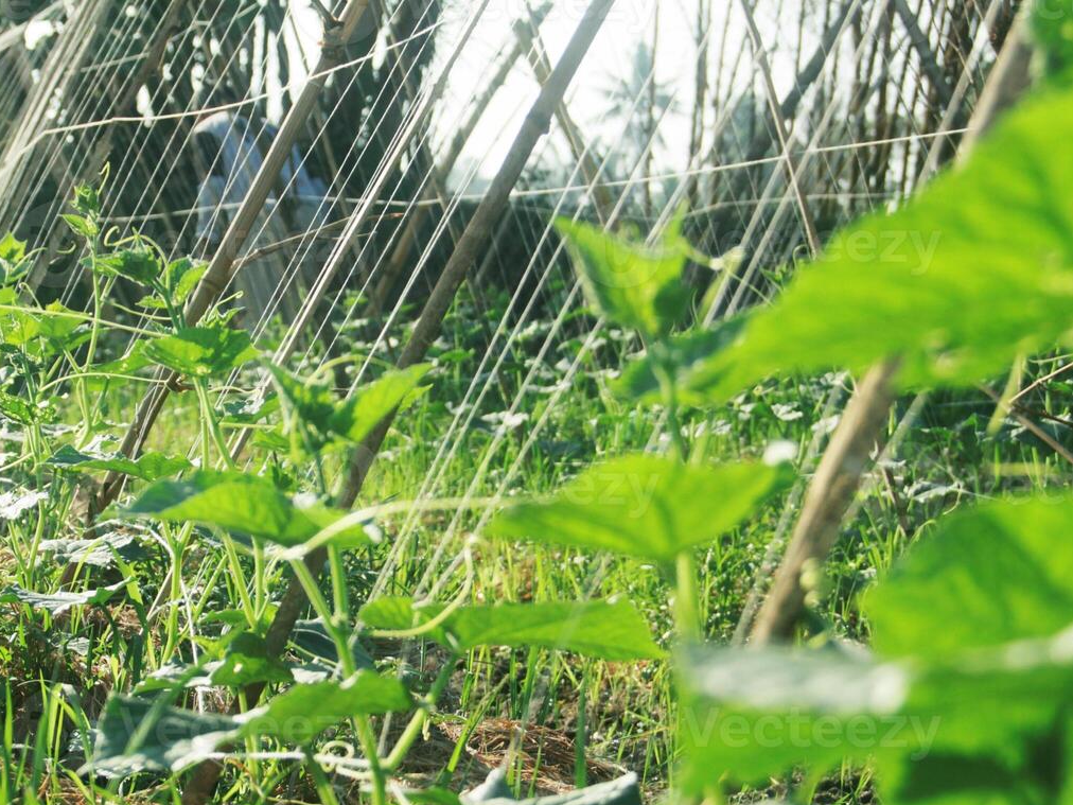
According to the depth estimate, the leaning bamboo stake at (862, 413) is 7 ft from the camera.
